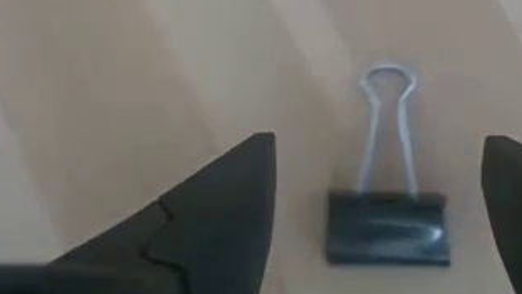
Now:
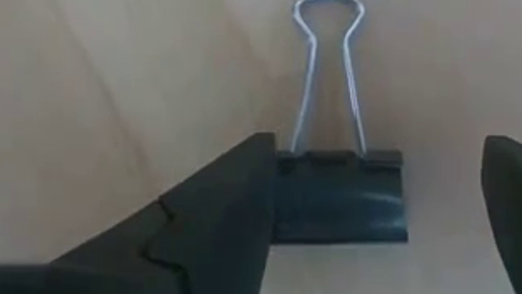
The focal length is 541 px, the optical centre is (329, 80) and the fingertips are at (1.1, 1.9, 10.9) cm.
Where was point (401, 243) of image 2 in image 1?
[443, 269]
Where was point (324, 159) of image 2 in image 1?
[381, 198]
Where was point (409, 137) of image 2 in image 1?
[451, 184]
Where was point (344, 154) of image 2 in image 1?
[398, 195]
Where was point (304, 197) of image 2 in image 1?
[361, 228]
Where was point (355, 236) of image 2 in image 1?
[403, 262]
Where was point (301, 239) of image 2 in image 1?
[356, 264]
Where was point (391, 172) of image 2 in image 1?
[434, 210]
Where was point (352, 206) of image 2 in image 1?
[401, 237]
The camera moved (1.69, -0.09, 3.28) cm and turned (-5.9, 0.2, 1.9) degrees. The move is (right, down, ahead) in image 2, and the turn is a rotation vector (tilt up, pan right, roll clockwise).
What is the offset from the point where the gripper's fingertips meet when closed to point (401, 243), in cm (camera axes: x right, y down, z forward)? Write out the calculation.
Match in image 1: (443, 269)
Lens distortion: small
Corrected for the turn = (443, 269) rotated by (5.9, -0.2, -1.9) degrees = (443, 205)
Disparity in x = 443 - 401 = 42 px
Pixels from centre = 443 - 329 = 114 px
Depth = (focal length * move right - pixels from centre * move ahead) / disparity = (541 * 1.69 - 114 * 3.28) / 42 = (914.29 - 373.92) / 42 = 540.37 / 42 = 12.9 cm
Right of the camera = (x - centre x) * depth / focal length = (401 - 329) * 12.9 / 541 = 1.7 cm
Down from the camera = (y - centre y) * depth / focal length = (243 - 80) * 12.9 / 541 = 3.9 cm
From the fingertips = (right, down, depth) - fingertips = (1.7, 3.9, 12.9) - (1.1, 1.9, 10.9) = (0.6, 2.0, 2.0) cm
Would closing now pinch that exact spot? no
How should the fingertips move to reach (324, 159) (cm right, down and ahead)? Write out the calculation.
Match in image 1: (381, 198)
Lens distortion: small
Corrected for the turn = (381, 198) rotated by (5.9, -0.2, -1.9) degrees = (381, 139)
Disparity in x = 381 - 324 = 57 px
Pixels from centre = 381 - 329 = 52 px
Depth = (focal length * move right - pixels from centre * move ahead) / disparity = (541 * 1.69 - 52 * 3.28) / 57 = (914.29 - 170.56) / 57 = 743.73 / 57 = 13.0 cm
Right of the camera = (x - centre x) * depth / focal length = (324 - 329) * 13.0 / 541 = -0.1 cm
Down from the camera = (y - centre y) * depth / focal length = (159 - 80) * 13.0 / 541 = 1.9 cm
From the fingertips = (right, down, depth) - fingertips = (-0.1, 1.9, 13.0) - (1.1, 1.9, 10.9) = (-1.2, 0.0, 2.1) cm
Would closing now pinch that exact spot? no
